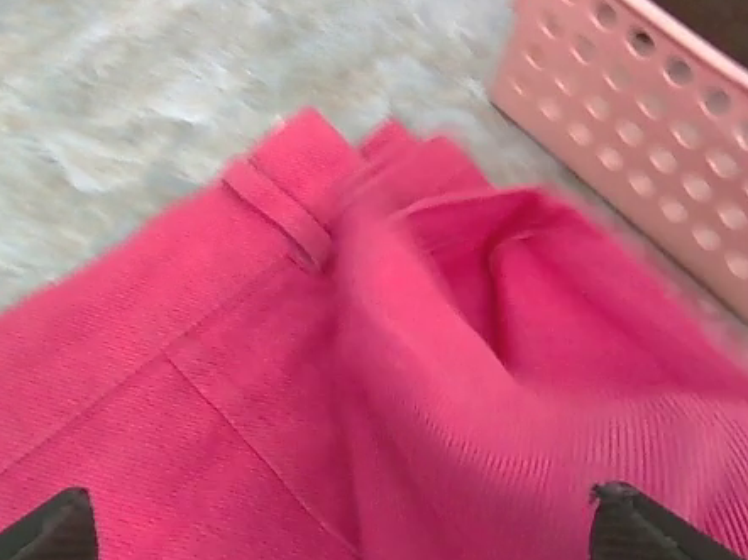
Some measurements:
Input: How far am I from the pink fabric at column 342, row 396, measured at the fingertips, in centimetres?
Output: 10.6 cm
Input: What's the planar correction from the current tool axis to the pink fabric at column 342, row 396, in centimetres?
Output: right 0.1 cm / down 4.7 cm
